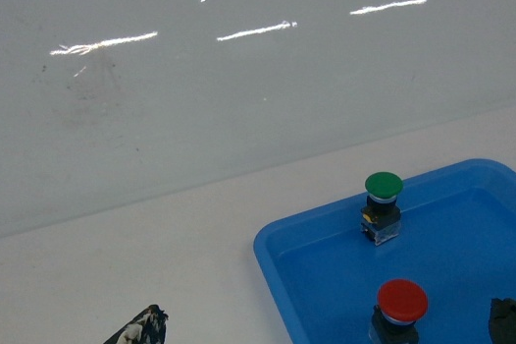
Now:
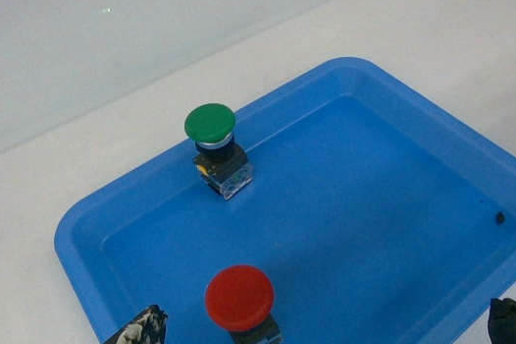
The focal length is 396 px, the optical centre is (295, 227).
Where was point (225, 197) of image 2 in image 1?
[375, 243]
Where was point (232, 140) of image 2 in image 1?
[395, 200]
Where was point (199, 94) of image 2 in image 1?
[358, 168]
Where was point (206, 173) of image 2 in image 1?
[369, 220]
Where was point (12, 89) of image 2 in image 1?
[230, 143]
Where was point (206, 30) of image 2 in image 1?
[368, 124]
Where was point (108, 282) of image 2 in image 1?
[284, 282]
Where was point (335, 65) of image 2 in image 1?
[473, 163]
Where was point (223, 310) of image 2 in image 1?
[391, 304]
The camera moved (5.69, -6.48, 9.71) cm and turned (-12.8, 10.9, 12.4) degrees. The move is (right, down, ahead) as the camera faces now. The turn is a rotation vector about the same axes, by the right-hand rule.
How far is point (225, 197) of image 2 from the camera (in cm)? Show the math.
Same point in image 1: (375, 243)
Lens distortion: small
Without the rotation = (375, 243) rotated by (12.8, -10.9, -12.4) degrees = (292, 145)
Shift in x = 292 - 225 = 67 px
Pixels from centre = 292 - 295 = -3 px
Depth = (focal length * move right - pixels from centre * move ahead) / shift = (396 * 5.69 - (-3) * 9.71) / 67 = (2253.24 - (-29.13)) / 67 = 2282.37 / 67 = 34.1 cm
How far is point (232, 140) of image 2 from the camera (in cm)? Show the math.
Same point in image 1: (395, 200)
Lens distortion: small
Without the rotation = (395, 200) rotated by (12.8, -10.9, -12.4) degrees = (303, 97)
Shift in x = 303 - 232 = 71 px
Pixels from centre = 303 - 295 = 8 px
Depth = (focal length * move right - pixels from centre * move ahead) / shift = (396 * 5.69 - 8 * 9.71) / 71 = (2253.24 - 77.68) / 71 = 2175.56 / 71 = 30.6 cm
